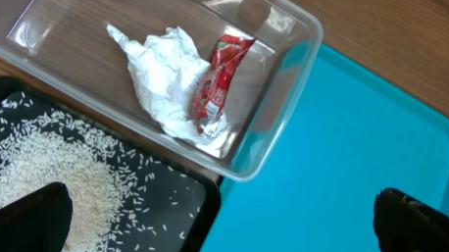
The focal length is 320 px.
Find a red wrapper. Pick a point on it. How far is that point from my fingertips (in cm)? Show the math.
Where the fingertips would meet: pixel (222, 201), depth ≈ 9.5 cm
Red wrapper: pixel (233, 46), depth ≈ 39.2 cm
Ahead = object depth − fingertip depth = 39.2 − 9.5 = 29.7 cm
Right of the fingertips ≈ 1.1 cm
Down from the fingertips ≈ -8.5 cm
Total distance = √(ahead² + right² + down²) = √(29.7² + 1.1² + (-8.5)²) = 30.9 cm
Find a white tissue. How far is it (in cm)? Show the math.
Location: (168, 68)
Edge pixels: (139, 101), (206, 71)
Apparent size = √((206 − 139)² + (101 − 71)²) = 73 px
Actual size ≈ 8.3 cm
Depth = focal length × actual size ÷ apparent size = 320 × 8.3 ÷ 73 = 36.4 cm
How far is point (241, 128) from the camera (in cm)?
39.3
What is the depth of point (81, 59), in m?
0.370
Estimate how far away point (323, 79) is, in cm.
42.6
